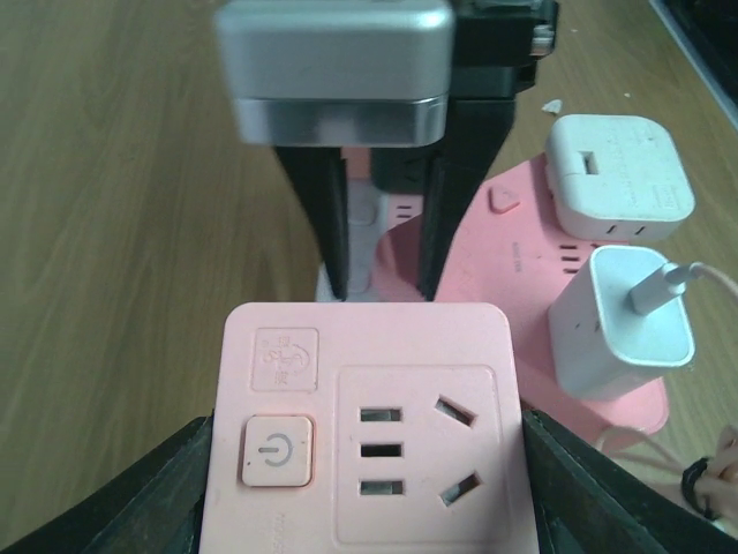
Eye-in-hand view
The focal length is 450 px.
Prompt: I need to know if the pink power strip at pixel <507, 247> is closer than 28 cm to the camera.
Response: Yes

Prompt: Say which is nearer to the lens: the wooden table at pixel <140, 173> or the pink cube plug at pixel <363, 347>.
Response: pink cube plug

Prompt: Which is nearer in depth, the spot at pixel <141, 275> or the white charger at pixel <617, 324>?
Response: white charger at pixel <617, 324>

